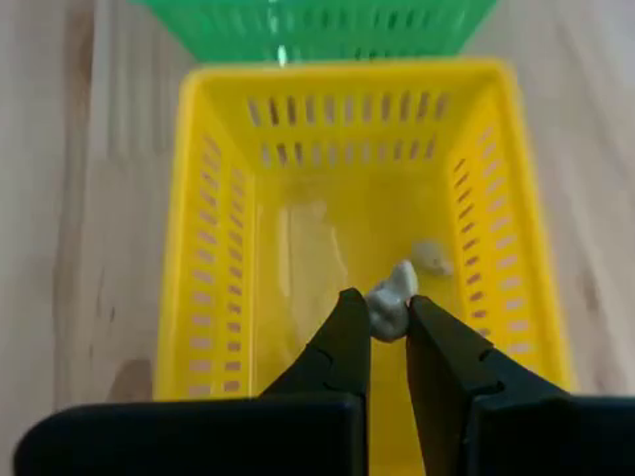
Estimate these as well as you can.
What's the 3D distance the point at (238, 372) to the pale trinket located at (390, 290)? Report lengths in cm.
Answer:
That's roughly 8 cm.
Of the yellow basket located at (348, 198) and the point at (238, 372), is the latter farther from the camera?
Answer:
No.
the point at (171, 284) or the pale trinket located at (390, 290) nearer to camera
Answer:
The pale trinket located at (390, 290) is nearer.
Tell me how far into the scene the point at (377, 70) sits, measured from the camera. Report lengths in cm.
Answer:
Looks like 15 cm.
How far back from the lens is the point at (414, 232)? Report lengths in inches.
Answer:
That's 7 in.
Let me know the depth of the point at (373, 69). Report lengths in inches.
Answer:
It's about 6 in away.
